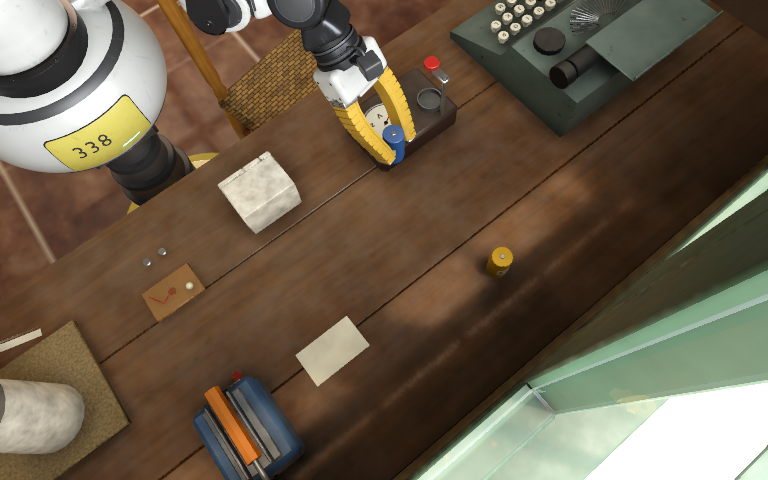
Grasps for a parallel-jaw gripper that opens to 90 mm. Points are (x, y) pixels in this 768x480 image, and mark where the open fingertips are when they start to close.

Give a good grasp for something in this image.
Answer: [[483, 255], [514, 271]]

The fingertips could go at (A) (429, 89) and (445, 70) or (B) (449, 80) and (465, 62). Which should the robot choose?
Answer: A

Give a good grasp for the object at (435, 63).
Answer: [[428, 87], [446, 71]]

